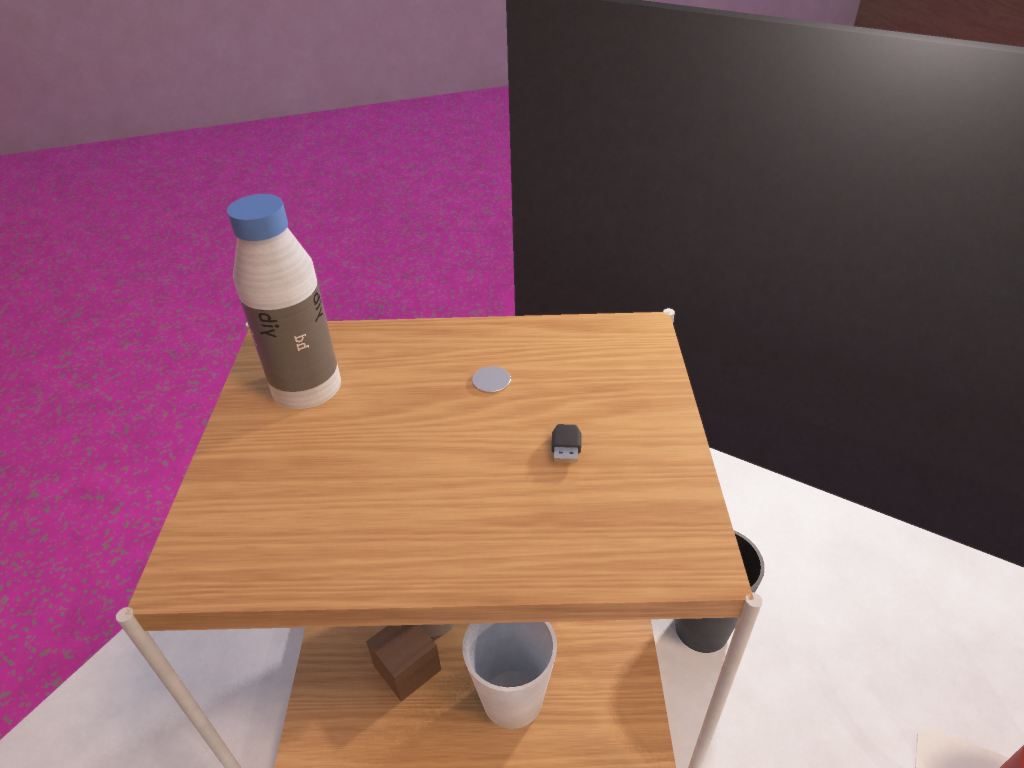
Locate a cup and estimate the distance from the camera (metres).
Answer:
(510, 667), 0.613 metres

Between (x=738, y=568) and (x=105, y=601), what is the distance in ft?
4.865

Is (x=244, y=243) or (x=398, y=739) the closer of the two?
(x=244, y=243)

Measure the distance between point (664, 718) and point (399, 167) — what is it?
269.5cm

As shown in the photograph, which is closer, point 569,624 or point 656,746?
point 656,746

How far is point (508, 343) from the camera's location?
0.516 meters

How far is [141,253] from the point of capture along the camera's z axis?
8.173ft

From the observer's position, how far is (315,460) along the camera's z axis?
43.6 centimetres

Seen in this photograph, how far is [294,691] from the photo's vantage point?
2.006ft

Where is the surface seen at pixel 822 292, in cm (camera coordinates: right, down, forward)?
(38.0, -11.2, 88.5)

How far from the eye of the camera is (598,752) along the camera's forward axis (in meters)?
0.568

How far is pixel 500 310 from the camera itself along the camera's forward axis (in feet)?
7.162

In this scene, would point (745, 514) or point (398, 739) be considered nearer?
point (398, 739)

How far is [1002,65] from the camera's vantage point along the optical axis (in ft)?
2.173

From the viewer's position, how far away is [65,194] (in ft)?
9.340

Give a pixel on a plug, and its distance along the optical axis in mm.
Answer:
(566, 443), 429 mm

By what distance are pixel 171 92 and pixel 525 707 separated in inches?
134.49

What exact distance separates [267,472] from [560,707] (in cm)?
32.8

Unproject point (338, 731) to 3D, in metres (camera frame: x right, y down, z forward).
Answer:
(-0.141, 0.282, 0.586)
